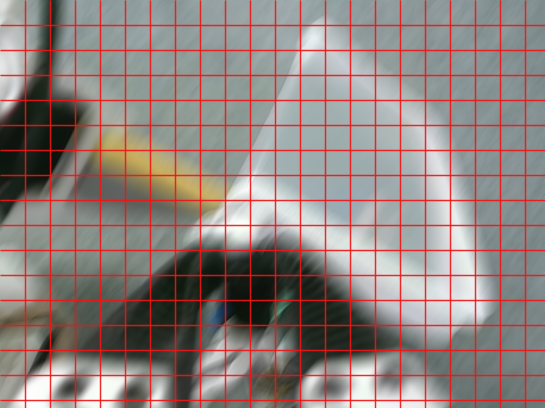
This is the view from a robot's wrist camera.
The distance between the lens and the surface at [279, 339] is 0.264 m.
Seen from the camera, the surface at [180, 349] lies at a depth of 0.085 m.
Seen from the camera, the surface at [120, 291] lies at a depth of 0.266 m.
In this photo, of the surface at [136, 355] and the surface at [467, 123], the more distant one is the surface at [467, 123].
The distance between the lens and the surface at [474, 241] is 0.288 m.
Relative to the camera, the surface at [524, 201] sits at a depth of 0.298 m.
